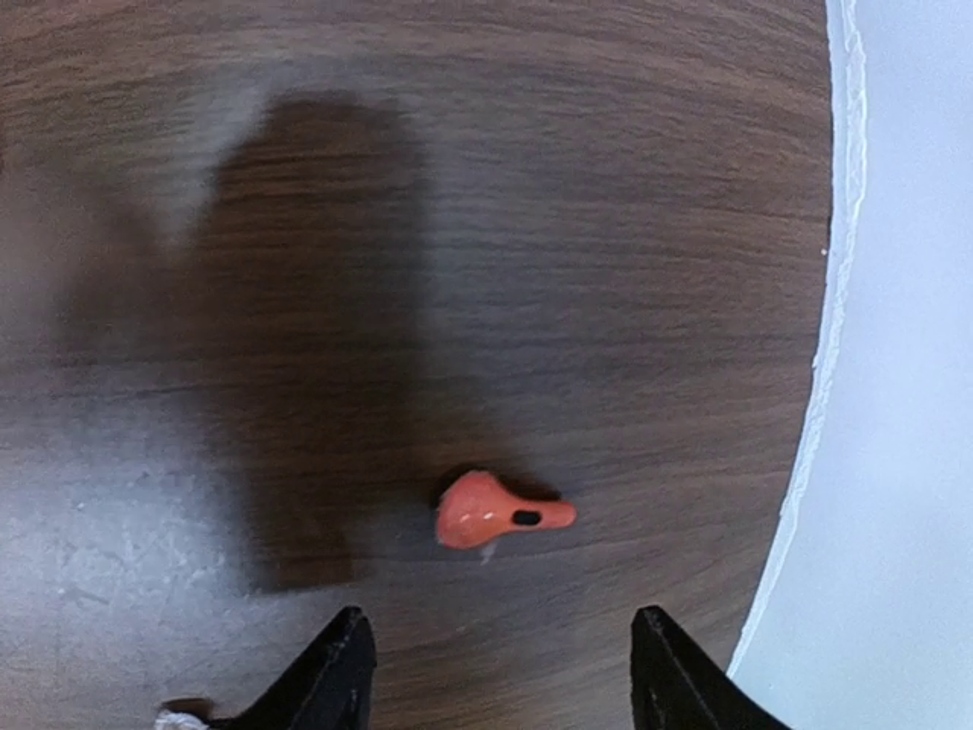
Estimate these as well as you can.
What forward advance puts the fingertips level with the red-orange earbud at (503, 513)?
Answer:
Roughly 1.8cm.
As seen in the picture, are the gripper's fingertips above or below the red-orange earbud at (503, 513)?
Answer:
Below.
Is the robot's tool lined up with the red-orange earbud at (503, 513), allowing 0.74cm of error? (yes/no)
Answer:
No.
